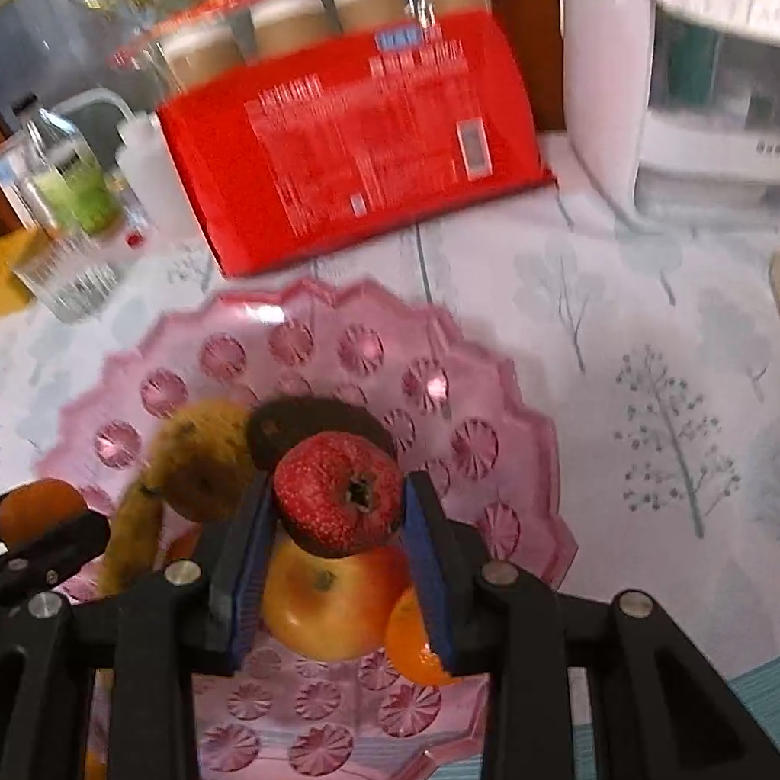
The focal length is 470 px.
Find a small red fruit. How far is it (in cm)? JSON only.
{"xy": [335, 483], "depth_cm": 10.7}
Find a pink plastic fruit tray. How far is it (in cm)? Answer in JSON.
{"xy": [296, 740], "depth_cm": 15.0}
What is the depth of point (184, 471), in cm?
20.9
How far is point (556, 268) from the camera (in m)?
0.313
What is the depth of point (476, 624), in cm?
6.7
